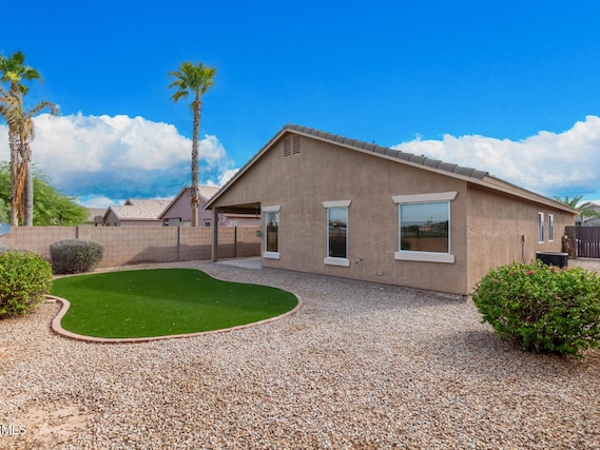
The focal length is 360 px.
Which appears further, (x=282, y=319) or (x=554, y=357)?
(x=282, y=319)

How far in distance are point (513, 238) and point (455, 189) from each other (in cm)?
480

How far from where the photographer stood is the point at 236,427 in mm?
3315

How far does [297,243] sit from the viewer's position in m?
13.4

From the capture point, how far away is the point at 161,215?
132 feet

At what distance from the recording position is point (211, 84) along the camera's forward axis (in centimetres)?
2366

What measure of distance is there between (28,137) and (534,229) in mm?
23919

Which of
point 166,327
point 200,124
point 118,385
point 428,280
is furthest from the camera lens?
point 200,124

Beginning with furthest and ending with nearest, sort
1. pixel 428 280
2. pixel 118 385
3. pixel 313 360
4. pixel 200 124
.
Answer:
pixel 200 124 > pixel 428 280 > pixel 313 360 > pixel 118 385

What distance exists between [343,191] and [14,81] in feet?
60.8

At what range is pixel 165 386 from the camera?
4.15 metres

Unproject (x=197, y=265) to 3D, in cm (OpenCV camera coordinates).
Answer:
(-492, 192, 1691)

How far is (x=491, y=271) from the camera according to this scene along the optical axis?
6007 mm

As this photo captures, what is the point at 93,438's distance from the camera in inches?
123

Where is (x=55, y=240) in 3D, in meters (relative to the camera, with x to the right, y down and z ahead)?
(-10.60, 0.68, 15.06)

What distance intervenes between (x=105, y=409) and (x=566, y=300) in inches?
230

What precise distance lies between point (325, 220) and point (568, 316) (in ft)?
26.7

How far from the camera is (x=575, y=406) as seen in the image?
3809 mm

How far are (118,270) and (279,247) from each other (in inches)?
279

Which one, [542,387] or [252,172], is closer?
[542,387]

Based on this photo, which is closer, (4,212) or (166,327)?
(166,327)

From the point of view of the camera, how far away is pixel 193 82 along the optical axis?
23362 millimetres

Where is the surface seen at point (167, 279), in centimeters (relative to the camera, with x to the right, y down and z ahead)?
(-478, 197, 1263)
